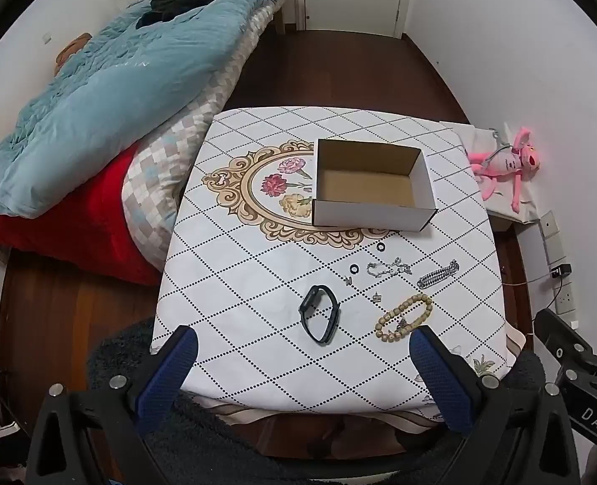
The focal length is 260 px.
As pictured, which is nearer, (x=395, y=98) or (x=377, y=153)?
(x=377, y=153)

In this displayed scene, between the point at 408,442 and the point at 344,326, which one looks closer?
the point at 344,326

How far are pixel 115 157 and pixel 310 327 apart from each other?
485 millimetres

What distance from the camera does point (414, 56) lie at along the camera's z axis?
1.520m

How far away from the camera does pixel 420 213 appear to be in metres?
0.338

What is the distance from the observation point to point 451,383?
69 millimetres

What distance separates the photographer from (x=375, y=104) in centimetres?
120.3

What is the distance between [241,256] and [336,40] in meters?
2.107

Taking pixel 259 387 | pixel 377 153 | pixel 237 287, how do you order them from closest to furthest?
1. pixel 259 387
2. pixel 237 287
3. pixel 377 153

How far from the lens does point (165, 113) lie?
0.462 metres

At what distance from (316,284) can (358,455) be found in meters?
0.438

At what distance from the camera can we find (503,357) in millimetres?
290

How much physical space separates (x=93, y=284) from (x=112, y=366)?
0.783 metres

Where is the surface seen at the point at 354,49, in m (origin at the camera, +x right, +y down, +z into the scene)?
(0.412, -1.473, 1.518)

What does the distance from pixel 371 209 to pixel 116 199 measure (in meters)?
0.451

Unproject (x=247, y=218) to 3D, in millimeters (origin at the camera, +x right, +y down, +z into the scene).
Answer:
(-81, -39, 409)

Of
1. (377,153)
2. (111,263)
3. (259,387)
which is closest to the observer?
(259,387)

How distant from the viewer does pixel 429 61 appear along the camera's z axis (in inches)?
52.90

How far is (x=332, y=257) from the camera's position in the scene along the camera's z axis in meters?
0.376

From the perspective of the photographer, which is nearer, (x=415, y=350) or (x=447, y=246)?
(x=415, y=350)

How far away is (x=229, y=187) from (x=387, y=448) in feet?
2.035

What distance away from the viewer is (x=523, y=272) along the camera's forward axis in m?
0.708

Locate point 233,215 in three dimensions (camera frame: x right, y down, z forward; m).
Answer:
(-0.106, -0.044, 0.412)
